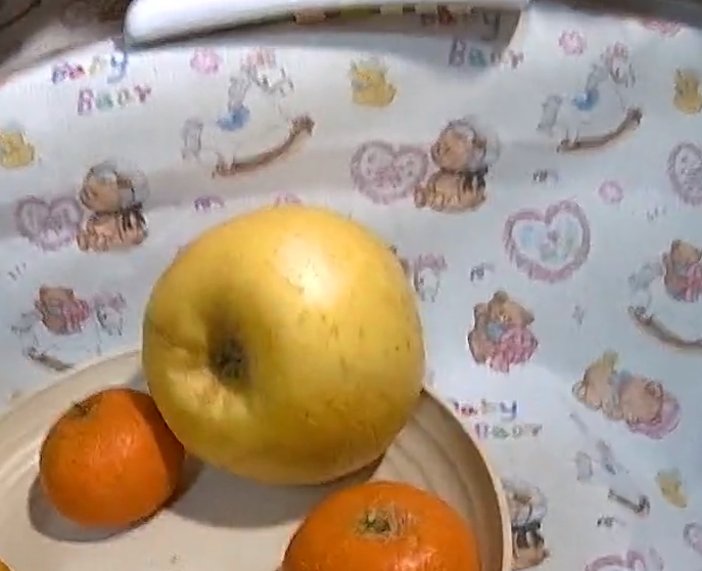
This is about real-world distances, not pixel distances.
1. Straight-line distance, point [571, 494] to point [144, 201]?
18.7 centimeters
2. In this picture, how far from the camera is point [144, 201]?
23.0 centimeters
3. Need to know how much deeper point [543, 546] is than point [332, 354].
2.5 centimeters
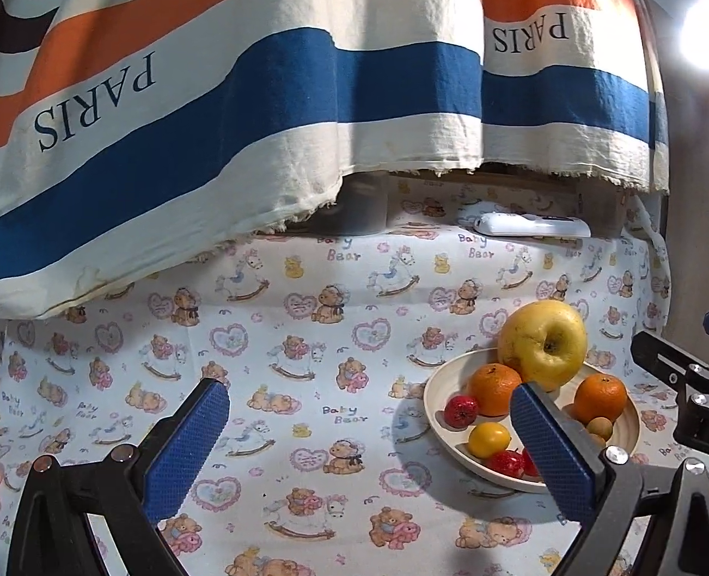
4. Straight-line distance, point [115, 271] to point [539, 44]?
44.8 centimeters
5. In this picture, how far from the camera is point [481, 176]?
44.2 centimeters
6. Need to know how much deeper point [138, 322] is than point [153, 71].
9.3 centimeters
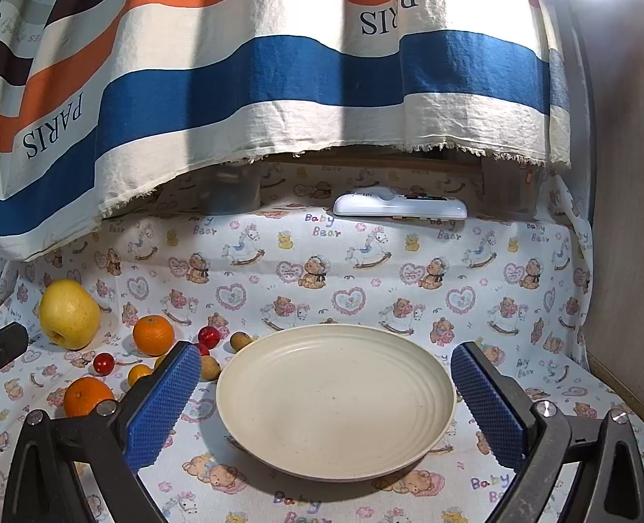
7. Straight-line distance, point [581, 291] to point [368, 302]?
29.7 centimeters
8. In this picture, how far from the camera is point [347, 380]?
26.2 centimeters
